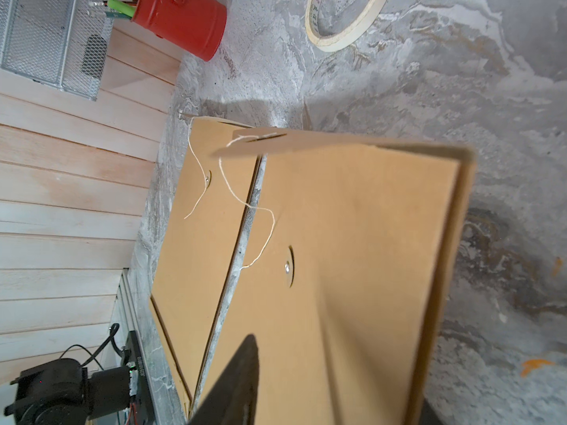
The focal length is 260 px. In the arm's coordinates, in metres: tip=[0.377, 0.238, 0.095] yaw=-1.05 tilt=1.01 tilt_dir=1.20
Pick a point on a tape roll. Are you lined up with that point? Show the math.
Tape roll: at (331, 43)
Going straight down, the gripper lands at: (415, 322)
Gap right in the image ~ -0.051 m
Gap up in the image ~ 0.203 m
Image right, in the arm's axes = (cos(yaw), sin(yaw)) = (cos(-1.05), sin(-1.05)) = (0.498, -0.867)
Image up, in the arm's axes = (-sin(yaw), cos(yaw)) = (0.867, 0.498)
Move = gap right * image right + gap up * image up = -0.051 * (0.498, -0.867) + 0.203 * (0.867, 0.498) = (0.151, 0.145) m
Target = tip + move = (0.377, 0.238) + (0.151, 0.145) = (0.528, 0.383) m
Length of the move = sqrt(0.151**2 + 0.145**2) = 0.209 m
Lined up (within 0.02 m)? 0.209 >= 0.02, so no
